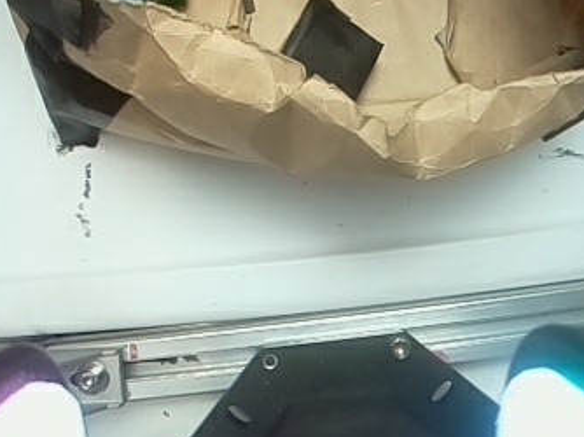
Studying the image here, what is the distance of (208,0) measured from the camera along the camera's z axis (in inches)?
10.97

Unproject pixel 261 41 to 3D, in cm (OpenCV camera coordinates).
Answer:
(-1.5, -8.8, 28.2)

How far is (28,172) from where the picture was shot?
0.930 ft

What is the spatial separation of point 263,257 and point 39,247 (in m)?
0.112

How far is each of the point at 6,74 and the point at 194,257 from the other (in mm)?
135

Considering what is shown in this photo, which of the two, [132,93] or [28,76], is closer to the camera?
[132,93]

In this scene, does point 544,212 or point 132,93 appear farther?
point 544,212

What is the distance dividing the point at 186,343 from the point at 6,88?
0.158m

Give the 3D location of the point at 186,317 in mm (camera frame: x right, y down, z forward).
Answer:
(-52, 49, 285)

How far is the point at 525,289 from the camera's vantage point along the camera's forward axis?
0.286m

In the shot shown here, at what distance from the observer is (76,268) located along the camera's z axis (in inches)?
11.19

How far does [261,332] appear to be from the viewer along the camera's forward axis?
28.6 cm

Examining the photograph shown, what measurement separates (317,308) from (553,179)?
0.435 ft

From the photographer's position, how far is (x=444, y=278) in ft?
0.936

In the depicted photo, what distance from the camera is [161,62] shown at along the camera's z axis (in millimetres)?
160

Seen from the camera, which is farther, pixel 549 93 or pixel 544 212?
pixel 544 212

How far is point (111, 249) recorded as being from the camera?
0.933 ft

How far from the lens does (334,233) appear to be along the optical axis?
285 mm

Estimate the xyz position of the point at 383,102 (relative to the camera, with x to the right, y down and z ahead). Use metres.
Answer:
(0.045, -0.057, 0.283)

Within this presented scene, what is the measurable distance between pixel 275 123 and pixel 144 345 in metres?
0.162

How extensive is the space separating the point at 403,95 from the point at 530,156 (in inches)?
2.74
